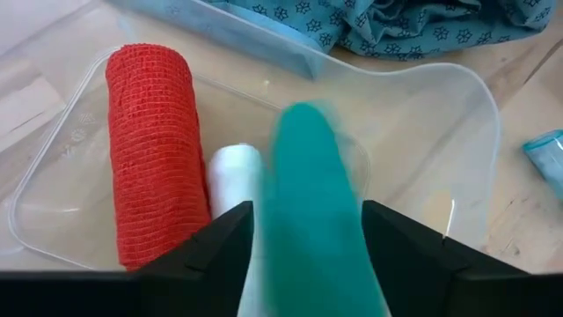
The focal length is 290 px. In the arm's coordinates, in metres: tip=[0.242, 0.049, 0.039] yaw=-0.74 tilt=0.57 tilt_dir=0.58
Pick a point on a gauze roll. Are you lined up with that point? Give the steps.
Gauze roll: at (155, 151)
Spot straight below the gripper: (287, 213)
Gap right in the picture ≈ -0.062 m
Gap up in the picture ≈ 0.023 m
Picture right, in the arm's axes = (cos(yaw), sin(yaw)) = (cos(-0.74), sin(-0.74)) = (0.738, -0.674)
Picture up, in the arm's axes = (-sin(yaw), cos(yaw)) = (0.674, 0.738)
Move = gap right × picture right + gap up × picture up = -0.062 × (0.738, -0.674) + 0.023 × (0.674, 0.738) = (-0.030, 0.059) m
Target = tip + move = (0.242, 0.049) + (-0.030, 0.059) = (0.212, 0.108) m
Length of the move = √((-0.030)² + 0.059²) = 0.066 m
Lined up (within 0.02 m)? 0.066 ≥ 0.02, so no
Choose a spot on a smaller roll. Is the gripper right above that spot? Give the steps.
Smaller roll: at (230, 180)
Spot straight below the gripper: (287, 213)
Gap right in the picture ≈ -0.032 m
Gap up in the picture ≈ 0.014 m
Picture right, in the arm's axes = (cos(yaw), sin(yaw)) = (cos(-0.74), sin(-0.74)) = (0.738, -0.674)
Picture up, in the arm's axes = (-sin(yaw), cos(yaw)) = (0.674, 0.738)
Move = gap right × picture right + gap up × picture up = -0.032 × (0.738, -0.674) + 0.014 × (0.674, 0.738) = (-0.014, 0.032) m
Target = tip + move = (0.242, 0.049) + (-0.014, 0.032) = (0.228, 0.081) m
Length of the move = √((-0.014)² + 0.032²) = 0.035 m
Lined up (within 0.02 m)? 0.035 ≥ 0.02, so no
